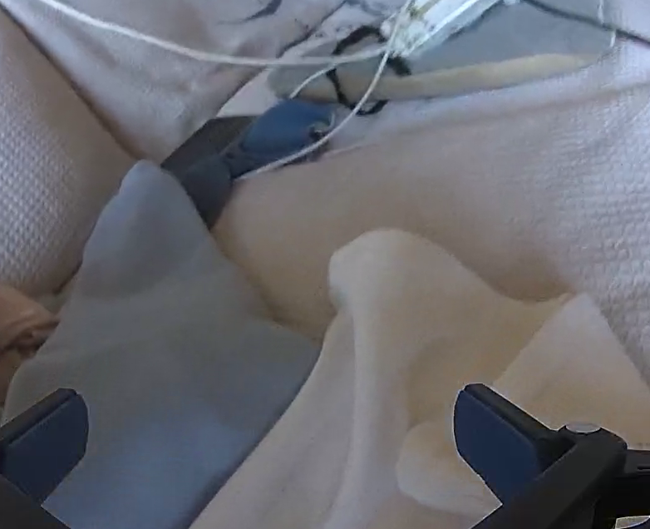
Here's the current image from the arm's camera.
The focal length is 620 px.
The depth of pixel x=12, y=252 is 49.7 centimetres.
The depth of pixel x=524, y=124 is 47.6 centimetres.
The depth of pixel x=585, y=107 is 45.4 centimetres.
The depth of pixel x=632, y=177 is 36.5 centimetres.
